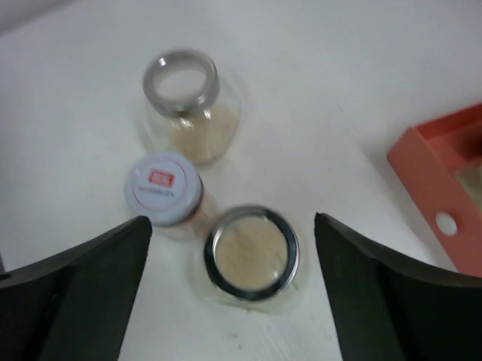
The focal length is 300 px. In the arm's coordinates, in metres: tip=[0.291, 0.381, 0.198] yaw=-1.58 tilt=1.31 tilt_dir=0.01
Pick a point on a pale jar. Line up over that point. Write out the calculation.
Pale jar: pixel (184, 95)
Spot straight below the gripper: (240, 250)
Gap right in the image ≈ -0.049 m
Gap up in the image ≈ 0.136 m
Image right, in the arm's axes = (cos(yaw), sin(yaw)) = (cos(-1.58), sin(-1.58)) = (-0.009, -1.000)
Image up, in the arm's axes = (-sin(yaw), cos(yaw)) = (1.000, -0.009)
Move = gap right * image right + gap up * image up = -0.049 * (-0.009, -1.000) + 0.136 * (1.000, -0.009) = (0.136, 0.048) m
Target = tip + move = (0.291, 0.381) + (0.136, 0.048) = (0.427, 0.429) m
Distance to move = sqrt(0.136^2 + 0.048^2) = 0.144 m
Lined up already (within 0.02 m)? 0.144 >= 0.02, so no
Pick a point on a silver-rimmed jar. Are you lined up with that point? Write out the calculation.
Silver-rimmed jar: pixel (252, 256)
Spot straight below the gripper: (240, 250)
Gap right in the image ≈ 0.008 m
Gap up in the image ≈ -0.005 m
Image right, in the arm's axes = (cos(yaw), sin(yaw)) = (cos(-1.58), sin(-1.58)) = (-0.009, -1.000)
Image up, in the arm's axes = (-sin(yaw), cos(yaw)) = (1.000, -0.009)
Move = gap right * image right + gap up * image up = 0.008 * (-0.009, -1.000) + (-0.005) * (1.000, -0.009) = (-0.005, -0.008) m
Target = tip + move = (0.291, 0.381) + (-0.005, -0.008) = (0.286, 0.373) m
Distance to move = sqrt((-0.005)^2 + (-0.008)^2) = 0.009 m
Lined up (within 0.02 m)? 0.009 < 0.02, so yes
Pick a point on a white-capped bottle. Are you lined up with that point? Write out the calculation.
White-capped bottle: pixel (163, 187)
Spot straight below the gripper: (240, 250)
Gap right in the image ≈ -0.062 m
Gap up in the image ≈ 0.050 m
Image right, in the arm's axes = (cos(yaw), sin(yaw)) = (cos(-1.58), sin(-1.58)) = (-0.009, -1.000)
Image up, in the arm's axes = (-sin(yaw), cos(yaw)) = (1.000, -0.009)
Move = gap right * image right + gap up * image up = -0.062 * (-0.009, -1.000) + 0.050 * (1.000, -0.009) = (0.051, 0.062) m
Target = tip + move = (0.291, 0.381) + (0.051, 0.062) = (0.342, 0.443) m
Distance to move = sqrt(0.051^2 + 0.062^2) = 0.080 m
Lined up (within 0.02 m)? 0.080 >= 0.02, so no
